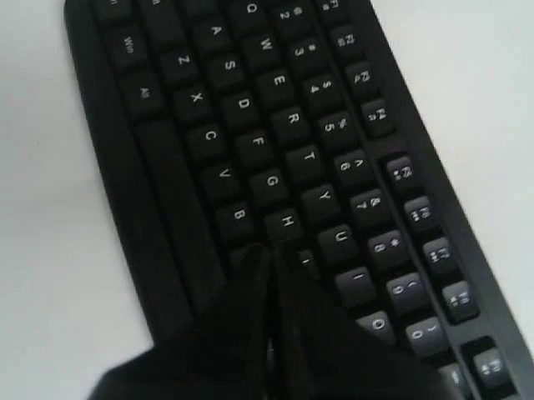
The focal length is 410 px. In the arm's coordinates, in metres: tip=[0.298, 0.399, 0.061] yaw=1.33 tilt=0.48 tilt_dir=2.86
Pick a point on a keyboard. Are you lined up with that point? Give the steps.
Keyboard: pixel (251, 121)
Spot straight below the gripper: (265, 279)
Offset right in the image ≈ -0.006 m
Offset up in the image ≈ 0.067 m
Image right, in the arm's axes = (cos(yaw), sin(yaw)) = (cos(1.33), sin(1.33)) = (0.238, 0.971)
Image up, in the arm's axes = (-sin(yaw), cos(yaw)) = (-0.971, 0.238)
Move = offset right × image right + offset up × image up = -0.006 × (0.238, 0.971) + 0.067 × (-0.971, 0.238) = (-0.066, 0.010) m
New position = tip + move = (0.298, 0.399) + (-0.066, 0.010) = (0.232, 0.409) m
Distance to move = √((-0.066)² + 0.010²) = 0.067 m
Lined up (within 0.02 m)? 0.067 ≥ 0.02, so no
